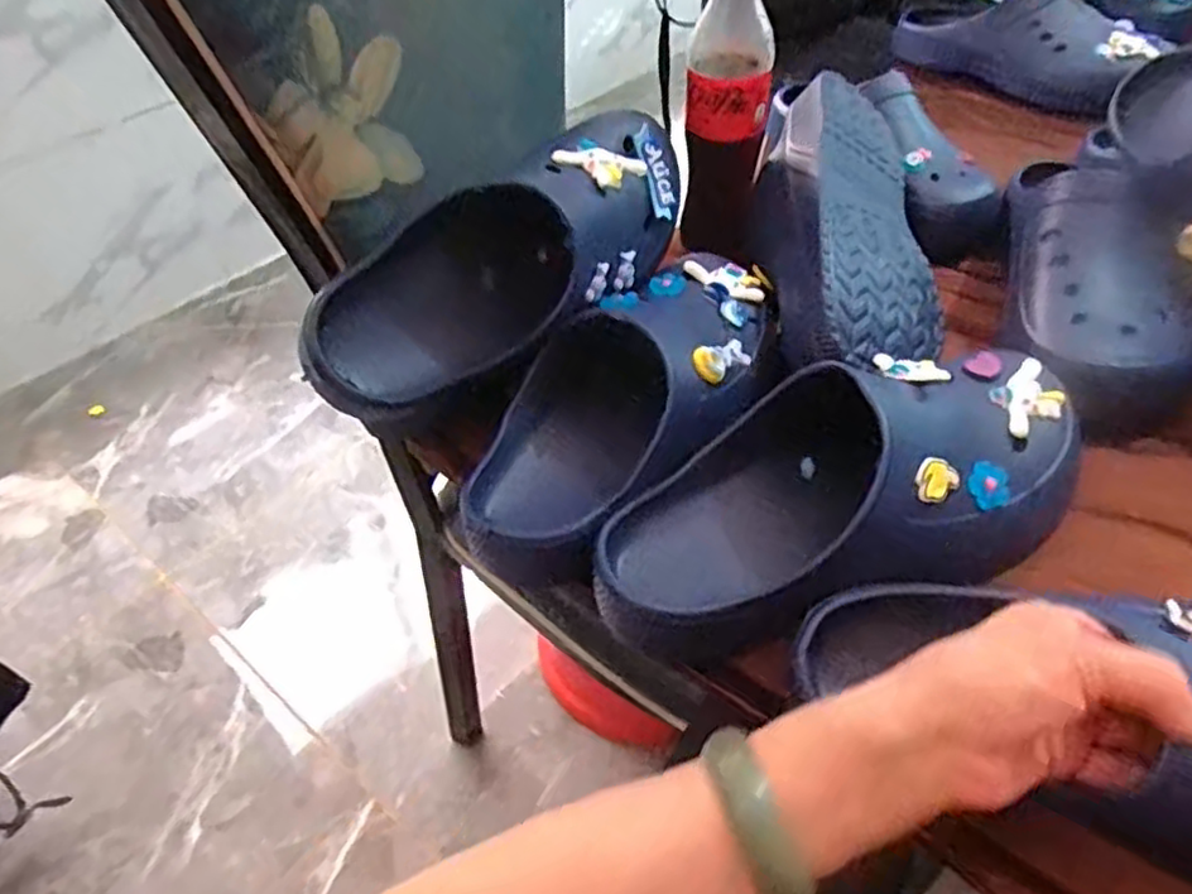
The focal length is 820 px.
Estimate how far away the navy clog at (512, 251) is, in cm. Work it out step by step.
Endpoints: (317, 391), (674, 155)
True span ≈ 28.1 cm
Apparent span = √((674 − 317)² + (391 − 155)²) = 428 px
Depth = focal length × true span ÷ apparent span = 820 × 28.1 ÷ 428 = 53.8 cm
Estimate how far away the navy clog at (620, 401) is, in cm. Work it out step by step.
Endpoints: (753, 274), (481, 559)
True span ≈ 24.7 cm
Apparent span = √((753 − 481)² + (559 − 274)²) = 394 px
Depth = focal length × true span ÷ apparent span = 820 × 24.7 ÷ 394 = 51.4 cm
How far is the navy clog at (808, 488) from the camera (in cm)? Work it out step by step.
Endpoints: (593, 564), (1077, 418)
True span ≈ 28.0 cm
Apparent span = √((1077 − 593)² + (564 − 418)²) = 506 px
Depth = focal length × true span ÷ apparent span = 820 × 28.0 ÷ 506 = 45.4 cm
